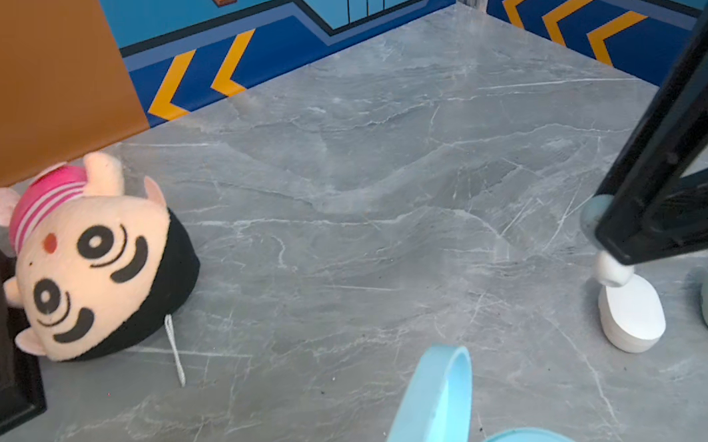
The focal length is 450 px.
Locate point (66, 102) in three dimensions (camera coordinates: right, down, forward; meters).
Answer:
(-0.305, -0.118, 0.506)

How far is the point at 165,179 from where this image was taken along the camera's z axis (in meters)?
0.48

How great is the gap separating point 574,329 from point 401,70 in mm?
411

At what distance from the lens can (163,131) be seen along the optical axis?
54.3 centimetres

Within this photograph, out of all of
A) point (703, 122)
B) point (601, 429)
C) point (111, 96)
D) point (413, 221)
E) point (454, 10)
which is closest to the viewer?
point (703, 122)

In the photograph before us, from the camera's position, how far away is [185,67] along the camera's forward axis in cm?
57.1

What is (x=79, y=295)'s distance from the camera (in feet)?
0.96

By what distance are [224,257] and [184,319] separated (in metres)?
0.06

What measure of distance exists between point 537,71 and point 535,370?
439mm

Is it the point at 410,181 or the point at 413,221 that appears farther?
the point at 410,181

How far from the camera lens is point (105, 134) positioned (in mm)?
549

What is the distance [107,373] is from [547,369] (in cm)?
32.4

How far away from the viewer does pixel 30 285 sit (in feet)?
0.99

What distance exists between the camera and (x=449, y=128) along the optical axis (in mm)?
532

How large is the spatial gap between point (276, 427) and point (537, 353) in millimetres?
198

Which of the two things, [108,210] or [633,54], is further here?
[633,54]

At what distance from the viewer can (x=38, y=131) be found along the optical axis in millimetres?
505

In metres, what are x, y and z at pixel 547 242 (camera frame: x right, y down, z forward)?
(0.181, 0.019, 0.405)

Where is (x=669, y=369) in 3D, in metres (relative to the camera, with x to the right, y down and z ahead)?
(0.238, 0.104, 0.317)

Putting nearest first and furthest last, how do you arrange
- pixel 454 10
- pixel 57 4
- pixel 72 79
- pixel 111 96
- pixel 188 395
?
pixel 188 395 < pixel 57 4 < pixel 72 79 < pixel 111 96 < pixel 454 10

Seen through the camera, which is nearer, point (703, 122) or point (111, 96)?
point (703, 122)

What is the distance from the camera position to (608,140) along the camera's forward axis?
1.661ft

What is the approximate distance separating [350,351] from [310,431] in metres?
0.06
